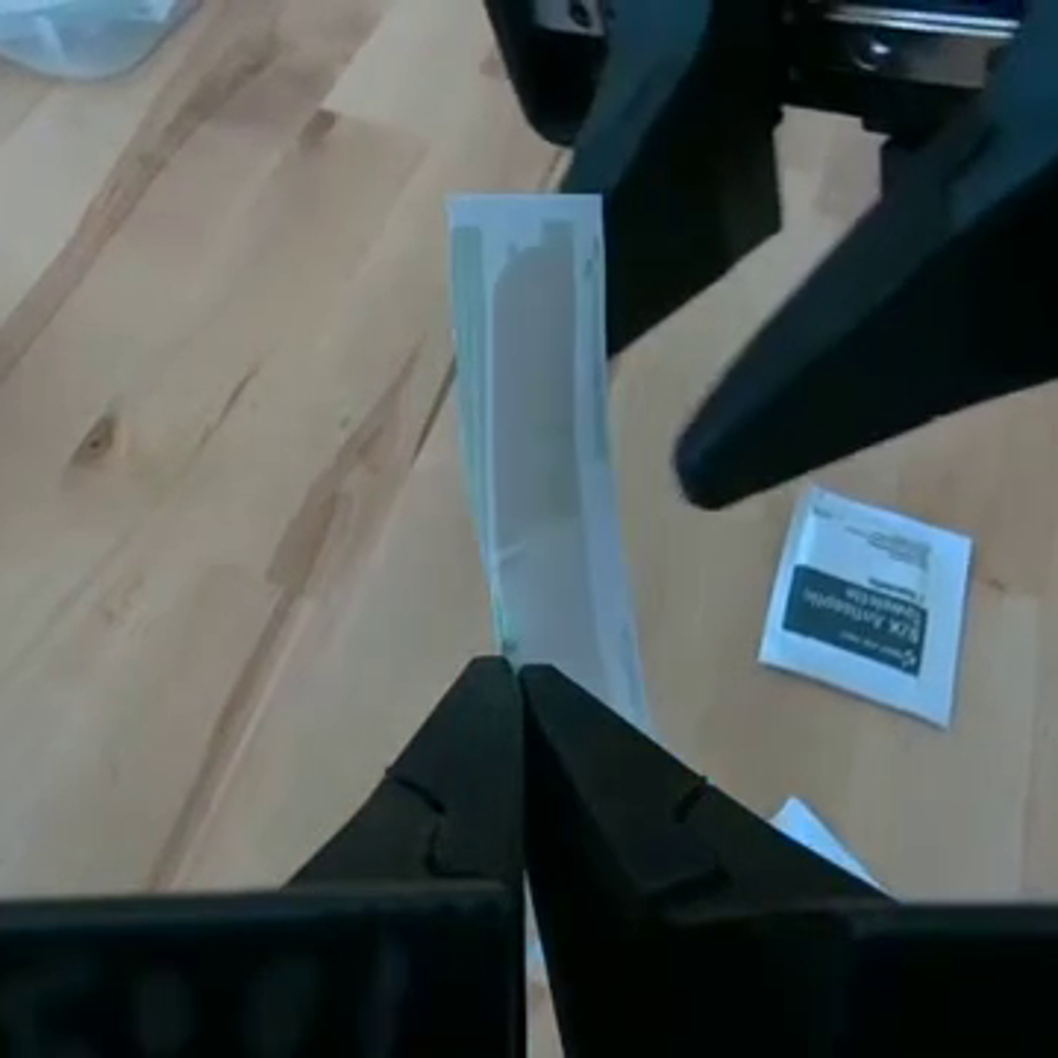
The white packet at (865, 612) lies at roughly 25.1 centimeters from the camera.
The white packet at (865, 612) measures 4.9 centimeters across.
